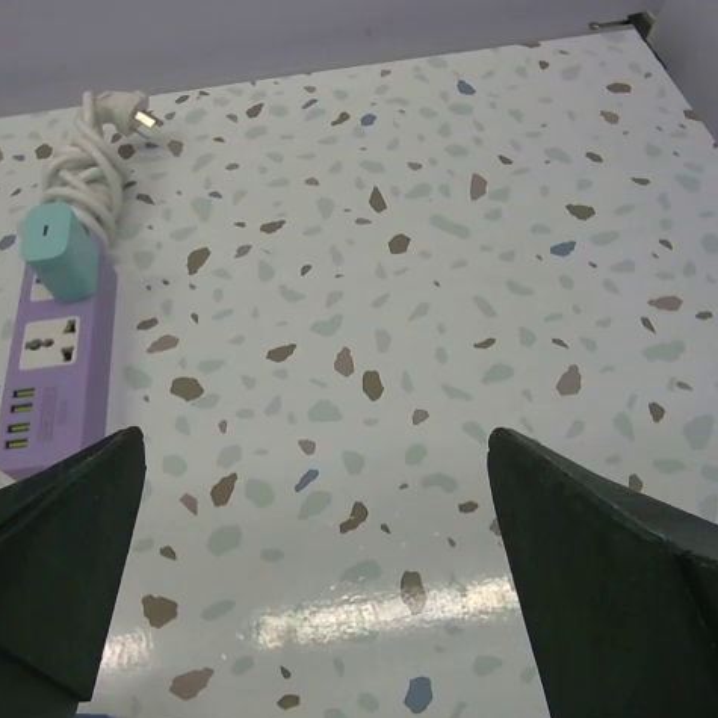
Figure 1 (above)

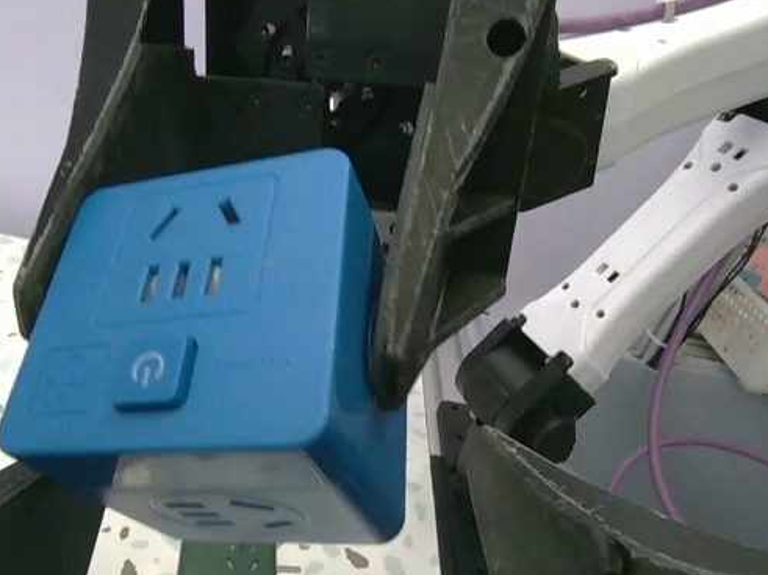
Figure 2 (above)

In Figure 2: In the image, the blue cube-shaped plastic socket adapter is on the left.
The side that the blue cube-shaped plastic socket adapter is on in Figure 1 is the left.
